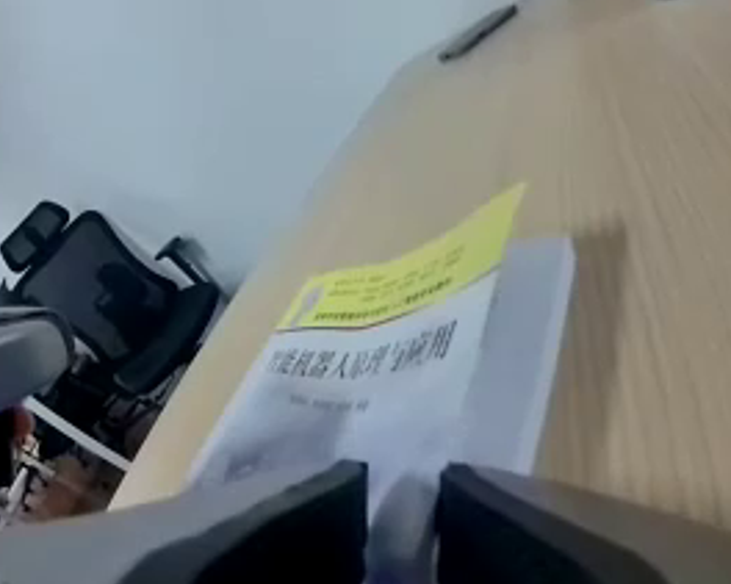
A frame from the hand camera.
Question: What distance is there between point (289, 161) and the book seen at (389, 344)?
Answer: 107.9 cm

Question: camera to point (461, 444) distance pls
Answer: 13.4 cm

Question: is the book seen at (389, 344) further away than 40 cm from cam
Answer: no

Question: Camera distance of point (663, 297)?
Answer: 12.8 cm

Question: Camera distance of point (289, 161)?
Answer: 116.9 cm

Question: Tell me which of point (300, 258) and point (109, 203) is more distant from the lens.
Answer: point (109, 203)

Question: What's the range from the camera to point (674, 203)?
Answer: 14.9 cm

